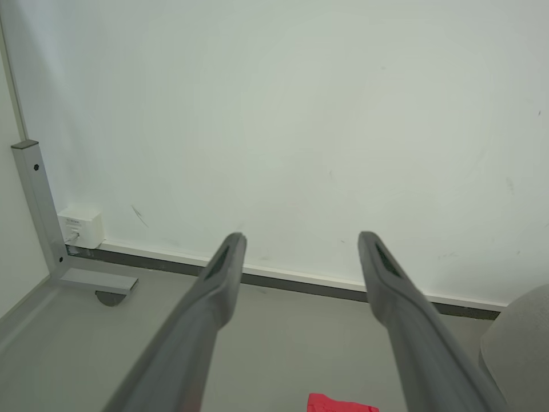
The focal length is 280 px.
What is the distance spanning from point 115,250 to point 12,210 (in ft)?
0.931

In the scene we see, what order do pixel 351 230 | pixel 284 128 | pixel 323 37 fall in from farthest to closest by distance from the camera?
pixel 351 230, pixel 284 128, pixel 323 37

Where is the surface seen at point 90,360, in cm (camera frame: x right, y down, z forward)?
(-37.9, 31.7, 57.2)

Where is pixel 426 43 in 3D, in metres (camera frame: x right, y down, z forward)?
(0.292, -0.313, 0.519)

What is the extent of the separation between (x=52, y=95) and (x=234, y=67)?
0.412 meters

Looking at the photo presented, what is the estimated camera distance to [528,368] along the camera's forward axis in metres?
0.444

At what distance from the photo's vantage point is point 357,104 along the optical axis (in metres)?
0.582

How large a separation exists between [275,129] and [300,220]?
0.233 meters

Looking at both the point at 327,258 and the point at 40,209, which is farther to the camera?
the point at 327,258

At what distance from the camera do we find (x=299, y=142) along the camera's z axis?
2.064 ft

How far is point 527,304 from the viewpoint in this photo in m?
0.493

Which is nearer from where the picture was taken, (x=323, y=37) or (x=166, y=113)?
(x=323, y=37)

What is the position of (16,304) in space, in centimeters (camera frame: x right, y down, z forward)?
(-51.9, 19.9, 56.7)

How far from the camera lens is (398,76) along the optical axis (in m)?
0.550

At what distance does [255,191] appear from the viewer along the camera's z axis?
694mm

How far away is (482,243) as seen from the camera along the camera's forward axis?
693 mm

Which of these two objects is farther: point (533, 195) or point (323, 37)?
point (533, 195)

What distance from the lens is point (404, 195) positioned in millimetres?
659

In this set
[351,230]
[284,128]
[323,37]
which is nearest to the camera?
[323,37]

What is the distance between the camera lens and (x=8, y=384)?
507mm

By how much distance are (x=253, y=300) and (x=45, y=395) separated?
1.516 ft

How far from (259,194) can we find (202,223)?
0.179 m

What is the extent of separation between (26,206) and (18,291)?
0.173 meters
